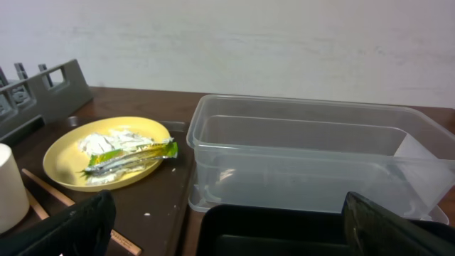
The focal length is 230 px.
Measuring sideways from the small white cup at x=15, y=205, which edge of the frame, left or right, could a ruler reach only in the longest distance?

right

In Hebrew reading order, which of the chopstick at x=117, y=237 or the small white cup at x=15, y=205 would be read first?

the chopstick

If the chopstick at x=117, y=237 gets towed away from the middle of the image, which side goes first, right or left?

left

